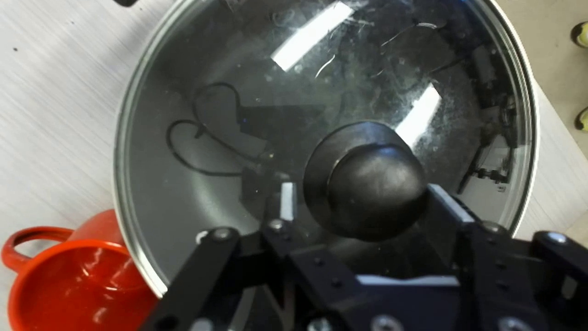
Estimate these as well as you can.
the depth at the point at (235, 270)?
(A) 19.1 inches (B) 40.3 inches (C) 9.0 inches (D) 4.2 inches
(D) 4.2 inches
At what distance from the camera does the point at (538, 74) appear?
(A) 9.4 inches (B) 31.5 inches (C) 57.6 inches (D) 17.2 inches
(C) 57.6 inches
Estimate the real-world distance between the point at (437, 224) and the point at (425, 203).
0.6 inches
Say whether the point at (528, 111) is located less than 4.2 inches from the camera that shot this.
(A) No (B) Yes
(A) No
